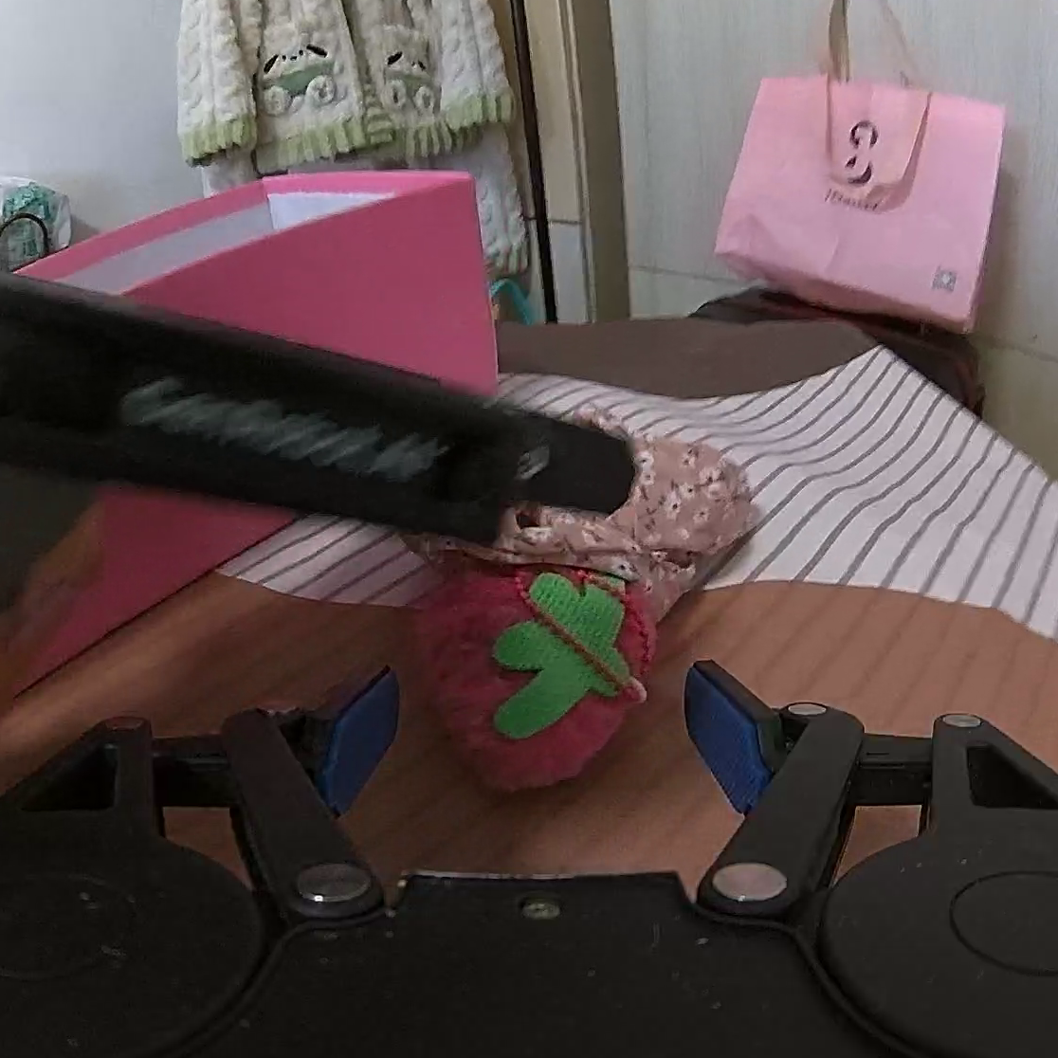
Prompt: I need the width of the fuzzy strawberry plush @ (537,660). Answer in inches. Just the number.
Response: 2.0

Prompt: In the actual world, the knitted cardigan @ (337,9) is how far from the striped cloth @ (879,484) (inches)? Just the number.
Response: 42.5

